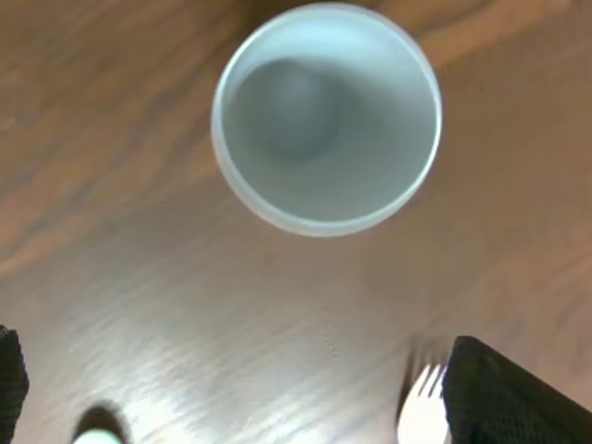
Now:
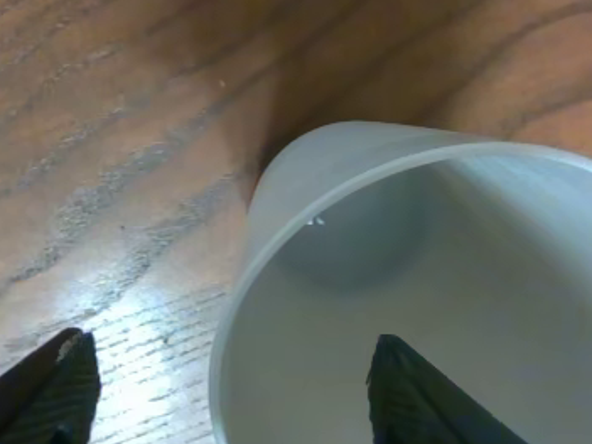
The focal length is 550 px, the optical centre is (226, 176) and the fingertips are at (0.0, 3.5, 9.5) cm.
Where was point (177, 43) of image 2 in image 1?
[186, 21]
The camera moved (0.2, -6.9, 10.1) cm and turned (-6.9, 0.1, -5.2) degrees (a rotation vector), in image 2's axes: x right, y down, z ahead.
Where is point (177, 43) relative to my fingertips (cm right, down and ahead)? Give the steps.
Same point in image 1: (186, 21)
Lens distortion: small
Without the rotation = (186, 21) rotated by (6.9, -0.1, 5.2) degrees = (201, -57)
Parallax in y = -57 − 43 = -100 px
Pixels from centre = -57 − 176 = -233 px
Depth = (focal length × move down − pixels from centre × move ahead) / parallax = (550 × (-6.9) − (-233) × 10.1) / (-100) = (-3795 − (-2353.3)) / (-100) = -1441.7 / (-100) = 14.4 cm
Right of the camera = (x − centre x) × depth / focal length = (177 − 226) × 14.4 / 550 = -1.3 cm
Down from the camera = (y − centre y) × depth / focal length = (43 − 176) × 14.4 / 550 = -3.5 cm
Offset = (right, down, depth) − fingertips = (-1.3, -3.5, 14.4) − (0.0, 3.5, 9.5) = (-1.3, -7.0, 4.9) cm
If I closed now, would that point be between the fingertips? no
